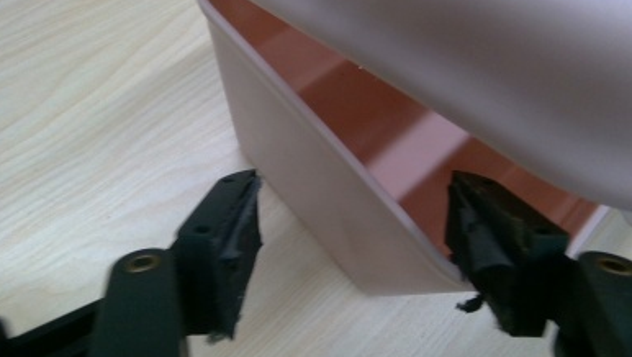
From the lens, the spot at pixel (171, 236) is about 21.4 centimetres away.
The spot at pixel (341, 113) lies at roughly 25.5 centimetres from the camera.
The spot at pixel (84, 331) and the spot at pixel (171, 236) are 15.5 centimetres apart.
From the lens, the spot at pixel (303, 190) is about 17.0 centimetres away.
Between the spot at pixel (197, 122) and the spot at pixel (372, 190), the one that lies farther from the camera is the spot at pixel (197, 122).
The depth of the spot at pixel (192, 231) is 7.2 centimetres.
